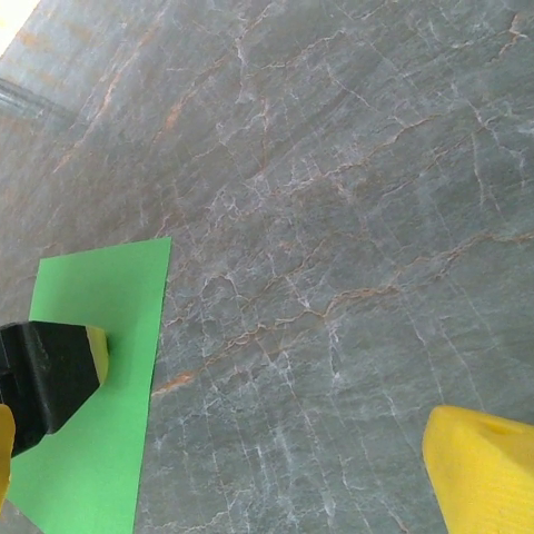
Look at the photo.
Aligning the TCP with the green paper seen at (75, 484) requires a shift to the left.
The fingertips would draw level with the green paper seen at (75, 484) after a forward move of 11.7 cm.
